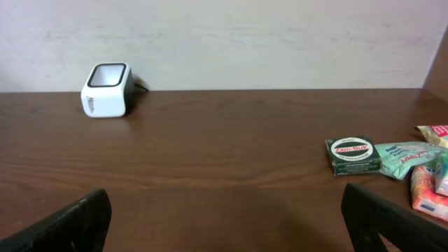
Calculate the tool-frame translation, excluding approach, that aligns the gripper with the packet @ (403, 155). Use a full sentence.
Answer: It's 10.6 inches right and 4.3 inches down in the gripper's frame.
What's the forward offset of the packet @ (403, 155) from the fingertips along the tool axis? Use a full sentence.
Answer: Along the tool axis, the packet @ (403, 155) sits beyond the tool tip by 8.6 inches.
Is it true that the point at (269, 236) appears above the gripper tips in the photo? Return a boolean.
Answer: False.
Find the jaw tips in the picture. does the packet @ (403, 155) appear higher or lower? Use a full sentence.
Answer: In the picture, the packet @ (403, 155) appears higher than the jaw tips.
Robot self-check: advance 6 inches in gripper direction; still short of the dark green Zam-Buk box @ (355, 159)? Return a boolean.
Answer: True
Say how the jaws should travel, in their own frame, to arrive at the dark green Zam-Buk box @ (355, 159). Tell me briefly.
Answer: Shift 7.6 inches right, 4.4 inches down and 8.2 inches forward.
